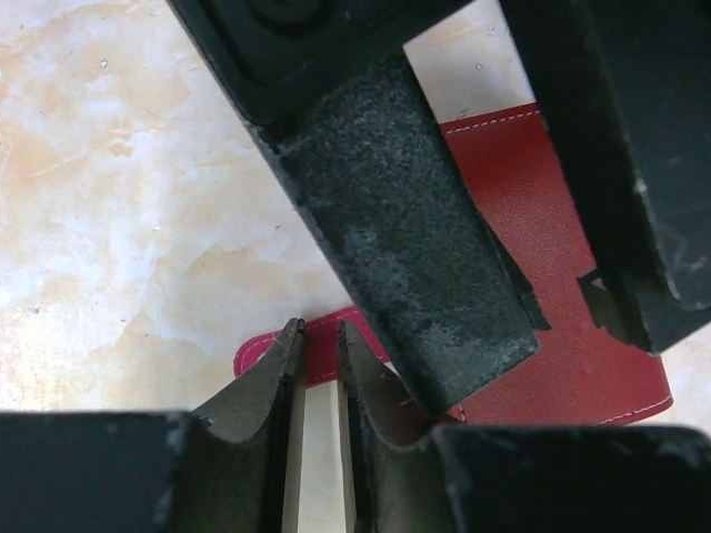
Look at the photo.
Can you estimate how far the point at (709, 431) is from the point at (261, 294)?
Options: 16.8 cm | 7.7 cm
16.8 cm
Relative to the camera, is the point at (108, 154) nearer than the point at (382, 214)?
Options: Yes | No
No
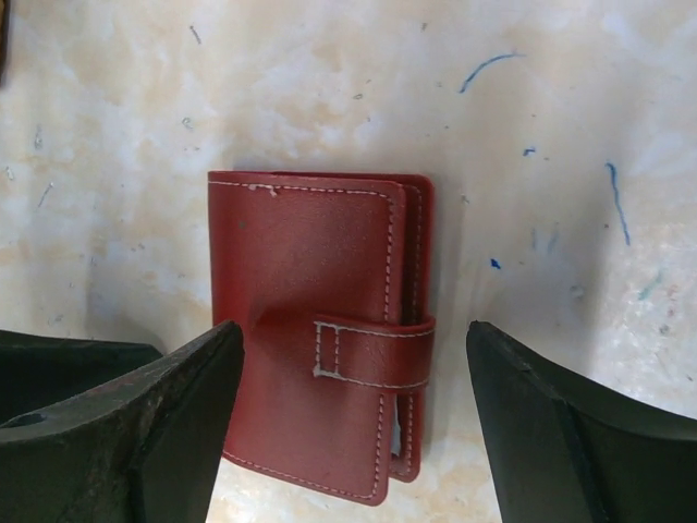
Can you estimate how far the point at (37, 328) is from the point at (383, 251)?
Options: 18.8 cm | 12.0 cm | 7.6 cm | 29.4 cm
18.8 cm
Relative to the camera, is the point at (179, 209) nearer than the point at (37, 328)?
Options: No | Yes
Yes
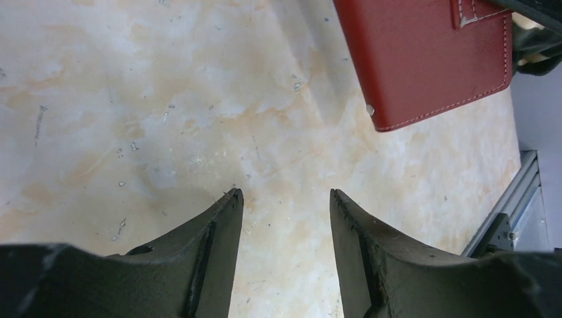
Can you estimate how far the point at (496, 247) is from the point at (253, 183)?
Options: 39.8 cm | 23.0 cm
39.8 cm
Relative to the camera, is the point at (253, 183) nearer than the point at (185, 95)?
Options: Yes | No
No
